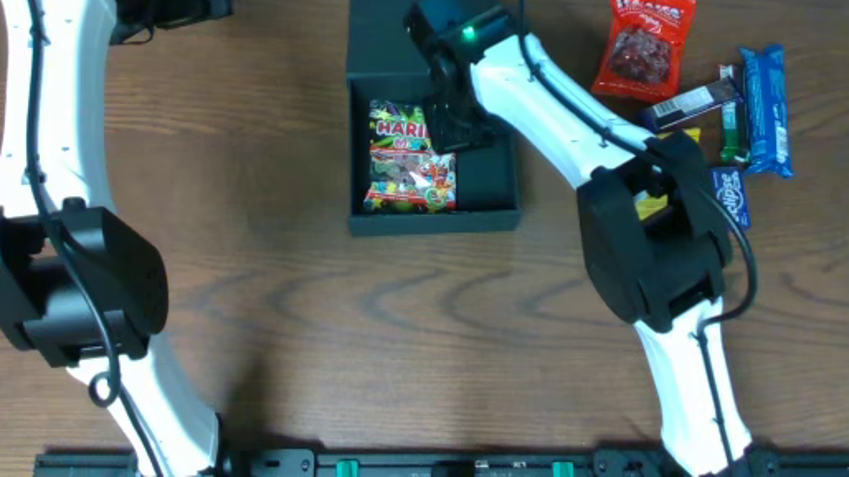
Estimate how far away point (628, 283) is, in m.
0.535
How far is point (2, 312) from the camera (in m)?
0.475
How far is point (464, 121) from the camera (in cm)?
78.7
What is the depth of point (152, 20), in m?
0.702
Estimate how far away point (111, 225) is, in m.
0.461
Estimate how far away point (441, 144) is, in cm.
83.3
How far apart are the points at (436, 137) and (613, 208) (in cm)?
34.8
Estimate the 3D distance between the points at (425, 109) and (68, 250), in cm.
46.4
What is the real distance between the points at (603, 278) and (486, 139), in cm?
29.5
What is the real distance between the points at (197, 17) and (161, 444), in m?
0.381
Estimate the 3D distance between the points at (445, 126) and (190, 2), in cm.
29.5
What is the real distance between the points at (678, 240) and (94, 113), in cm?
42.1
